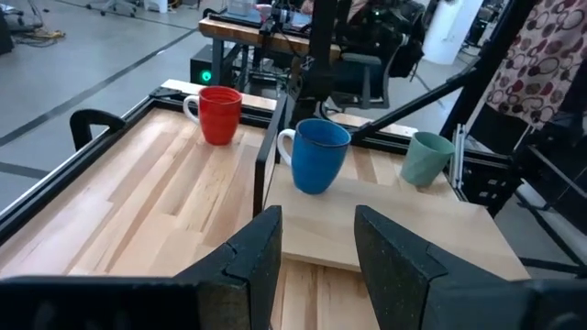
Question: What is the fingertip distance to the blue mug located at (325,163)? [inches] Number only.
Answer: 13.6

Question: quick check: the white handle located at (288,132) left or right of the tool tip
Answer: left

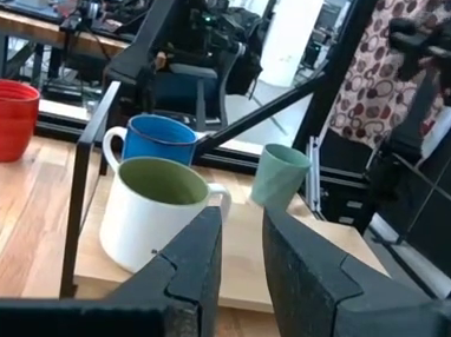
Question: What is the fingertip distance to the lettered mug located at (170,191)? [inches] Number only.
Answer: 12.4

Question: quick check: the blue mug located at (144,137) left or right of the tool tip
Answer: left

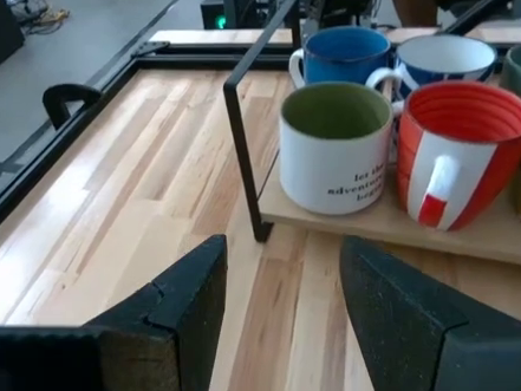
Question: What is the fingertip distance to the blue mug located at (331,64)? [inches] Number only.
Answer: 11.6

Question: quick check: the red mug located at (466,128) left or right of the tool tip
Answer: right

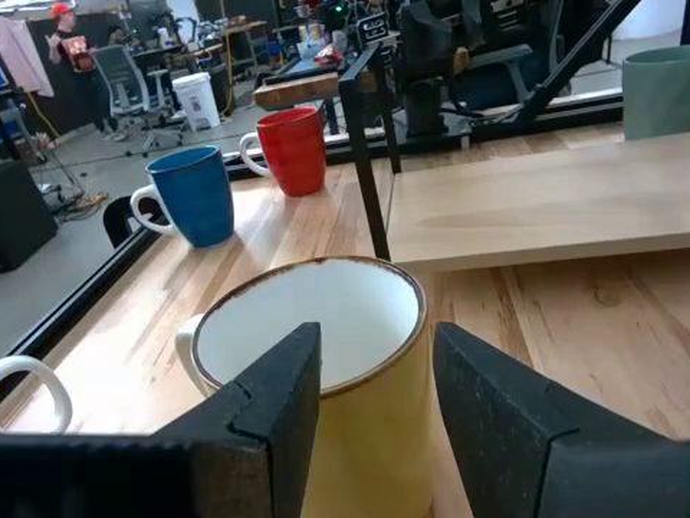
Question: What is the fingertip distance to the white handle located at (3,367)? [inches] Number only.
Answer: 10.5

